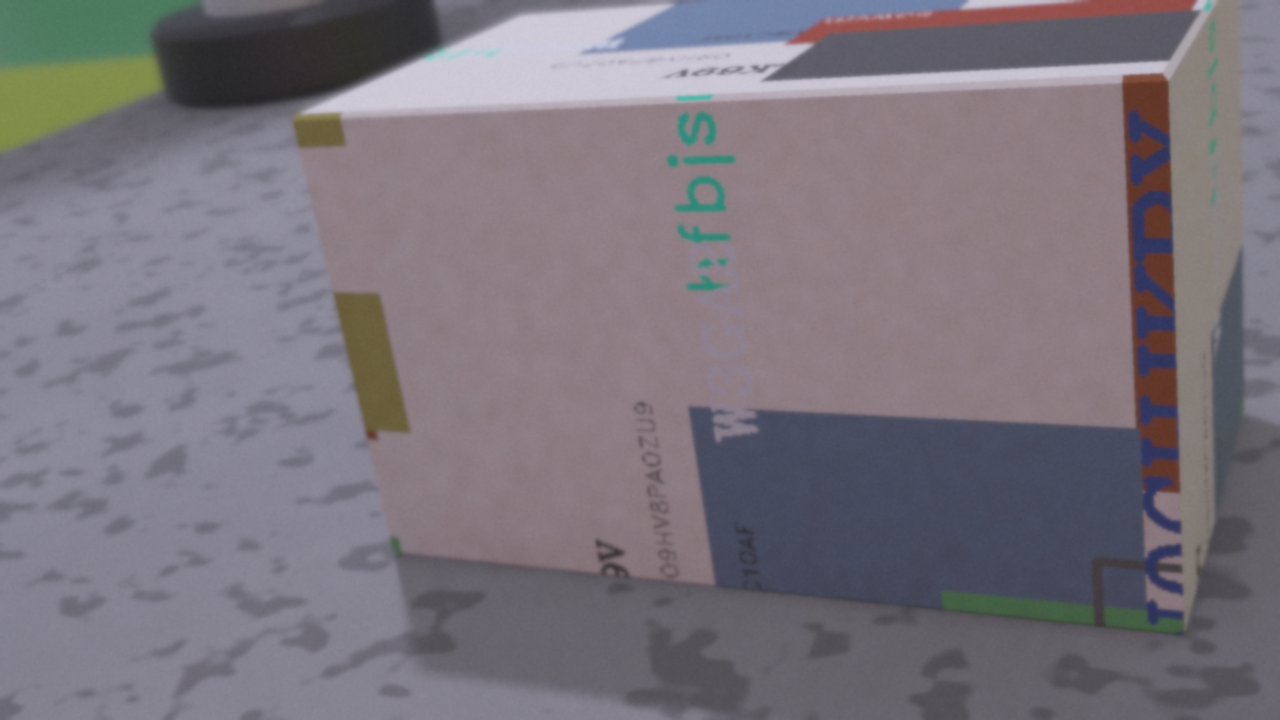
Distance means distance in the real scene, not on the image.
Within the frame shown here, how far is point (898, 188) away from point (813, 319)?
0.074 ft

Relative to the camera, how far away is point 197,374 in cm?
36.6

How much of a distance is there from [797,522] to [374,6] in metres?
0.492

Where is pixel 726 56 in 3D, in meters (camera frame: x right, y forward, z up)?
(0.013, 0.230, 0.044)

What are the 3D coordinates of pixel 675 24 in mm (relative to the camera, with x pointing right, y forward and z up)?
(6, 261, 55)

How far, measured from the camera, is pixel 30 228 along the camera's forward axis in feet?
1.724

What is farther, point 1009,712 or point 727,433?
point 727,433

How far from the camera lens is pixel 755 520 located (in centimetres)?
23.1

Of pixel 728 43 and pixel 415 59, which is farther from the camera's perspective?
pixel 415 59

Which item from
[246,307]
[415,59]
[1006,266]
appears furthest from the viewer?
[415,59]

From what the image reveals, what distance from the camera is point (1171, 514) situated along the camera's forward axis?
20.3cm

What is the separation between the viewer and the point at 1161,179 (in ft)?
0.613

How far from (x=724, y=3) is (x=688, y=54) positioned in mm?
41

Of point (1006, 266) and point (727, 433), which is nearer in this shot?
point (1006, 266)

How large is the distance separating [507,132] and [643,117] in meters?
0.022

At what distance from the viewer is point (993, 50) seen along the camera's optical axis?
0.679ft

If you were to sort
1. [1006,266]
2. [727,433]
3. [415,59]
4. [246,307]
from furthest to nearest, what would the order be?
1. [415,59]
2. [246,307]
3. [727,433]
4. [1006,266]

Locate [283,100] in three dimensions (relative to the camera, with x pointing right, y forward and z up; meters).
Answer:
(-0.150, 0.668, 0.109)

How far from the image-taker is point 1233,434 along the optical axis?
253 millimetres

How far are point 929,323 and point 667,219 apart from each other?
38 mm

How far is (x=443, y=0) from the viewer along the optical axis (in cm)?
88.5

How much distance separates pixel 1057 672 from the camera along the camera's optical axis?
0.678 feet

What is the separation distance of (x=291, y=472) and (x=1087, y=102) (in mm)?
176
